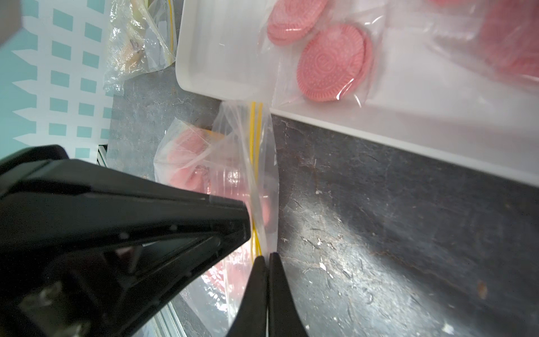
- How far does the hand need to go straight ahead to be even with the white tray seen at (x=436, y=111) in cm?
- Something like 3cm.
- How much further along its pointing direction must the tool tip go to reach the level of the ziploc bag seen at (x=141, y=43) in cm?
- Looks like 27cm.
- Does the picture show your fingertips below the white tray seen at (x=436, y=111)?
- Yes.
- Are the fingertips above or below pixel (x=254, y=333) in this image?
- The fingertips appear above pixel (x=254, y=333) in the image.
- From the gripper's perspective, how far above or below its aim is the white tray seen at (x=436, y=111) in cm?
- It's 7cm up.
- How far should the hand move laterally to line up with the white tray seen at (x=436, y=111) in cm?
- Around 8cm to the right.
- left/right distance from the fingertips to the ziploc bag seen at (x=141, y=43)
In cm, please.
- It comes to 19cm to the left.
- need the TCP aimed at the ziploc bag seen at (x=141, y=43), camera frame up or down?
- Up from the camera's view.
